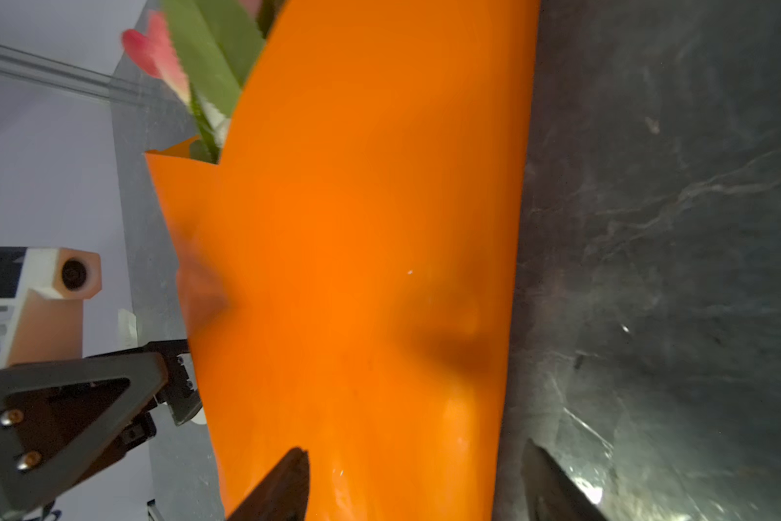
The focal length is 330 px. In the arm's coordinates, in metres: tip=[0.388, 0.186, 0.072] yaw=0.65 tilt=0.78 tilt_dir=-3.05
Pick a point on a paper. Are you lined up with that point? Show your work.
Paper: at (372, 300)
Going straight down, the gripper lands at: (455, 431)
Error right in the picture ≈ -0.034 m
Error up in the picture ≈ 0.040 m
Picture right, in the arm's axes = (cos(yaw), sin(yaw)) = (cos(0.65), sin(0.65)) = (0.796, 0.605)
Picture up, in the arm's axes = (-sin(yaw), cos(yaw)) = (-0.605, 0.796)
Move = error right × picture right + error up × picture up = -0.034 × (0.796, 0.605) + 0.040 × (-0.605, 0.796) = (-0.051, 0.011) m
Target = tip + move = (0.388, 0.186) + (-0.051, 0.011) = (0.337, 0.197) m
Length of the move = √((-0.051)² + 0.011²) = 0.052 m
Lined up (within 0.02 m)? 0.052 ≥ 0.02, so no
